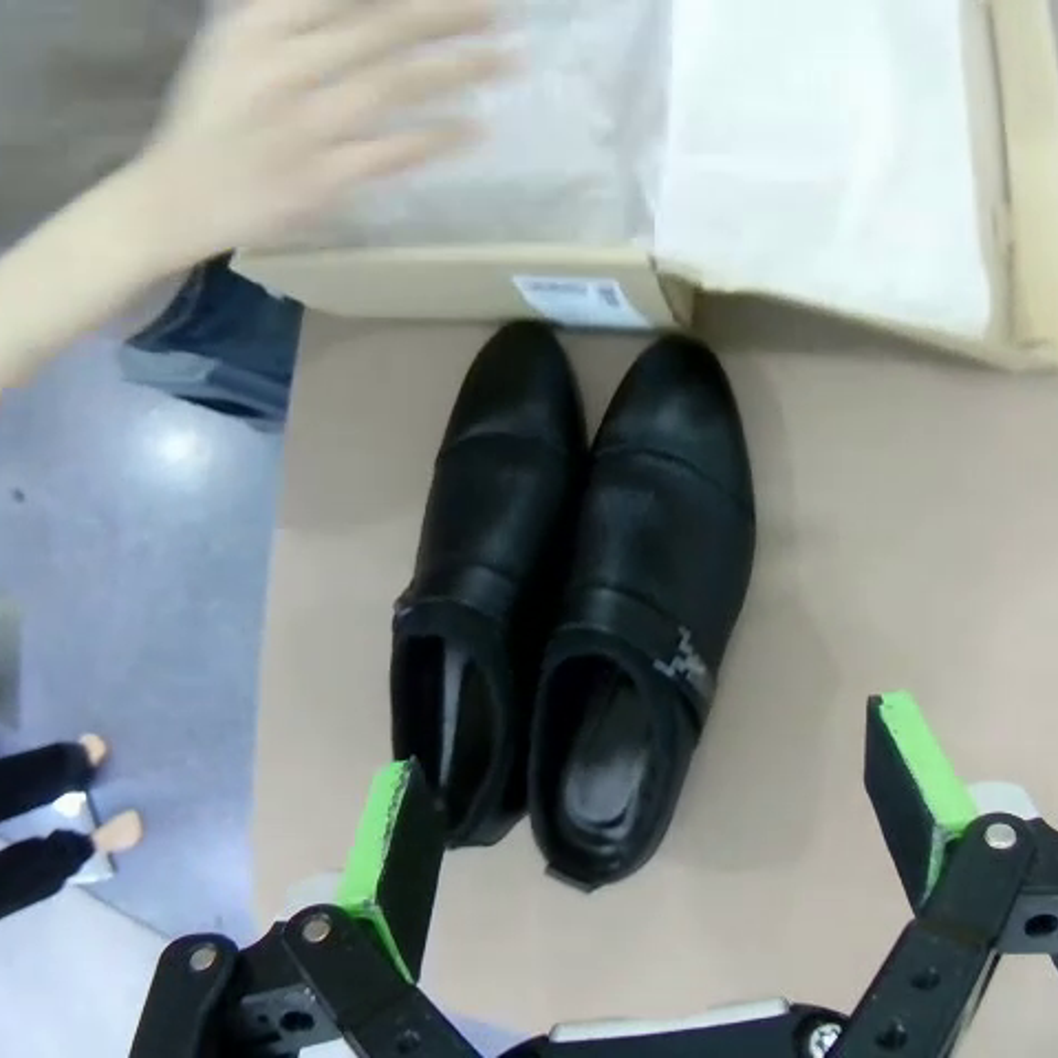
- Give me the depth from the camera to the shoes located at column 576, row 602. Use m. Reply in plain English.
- The range from the camera to the shoes located at column 576, row 602 is 0.351 m.
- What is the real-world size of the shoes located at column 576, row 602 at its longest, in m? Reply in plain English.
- The true length of the shoes located at column 576, row 602, not its pixel size, is 0.270 m.
